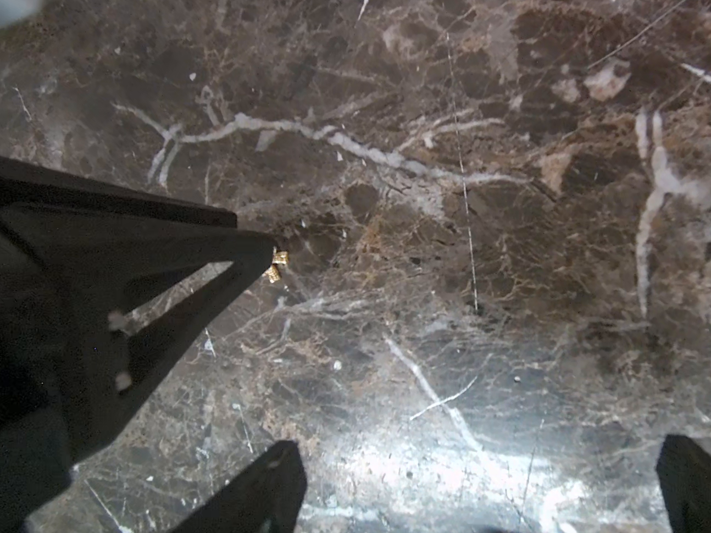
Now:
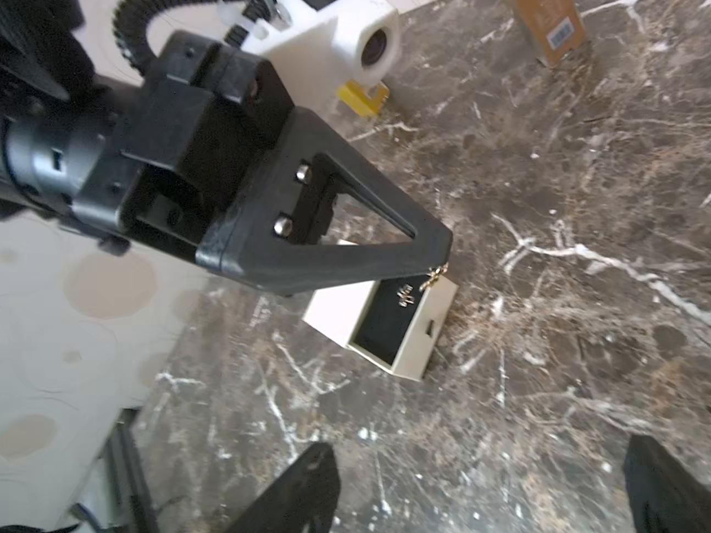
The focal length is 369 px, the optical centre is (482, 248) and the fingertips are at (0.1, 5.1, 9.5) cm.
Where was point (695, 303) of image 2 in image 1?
[377, 146]
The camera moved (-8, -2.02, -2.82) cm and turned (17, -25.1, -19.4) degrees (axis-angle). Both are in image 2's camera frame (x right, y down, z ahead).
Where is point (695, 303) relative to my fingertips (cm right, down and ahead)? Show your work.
Match in image 1: (377, 146)
Lens distortion: small
Without the rotation = (377, 146) rotated by (-17, 25.1, 19.4) degrees = (561, 258)
Parallax in x = 561 - 695 = -134 px
Pixels from centre = 561 - 482 = 79 px
Depth = (focal length * move right - pixels from centre * move ahead) / parallax = (369 * (-8) - 79 * (-2.82)) / (-134) = (-2952 - (-222.78)) / (-134) = -2729.22 / (-134) = 20.4 cm
Right of the camera ~ 11.8 cm
Down from the camera ~ 2.8 cm
From the fingertips = (right, down, depth) - fingertips = (11.8, 2.8, 20.4) - (0.1, 5.1, 9.5) = (11.7, -2.3, 10.9) cm
Is that point where the fingertips would close? no
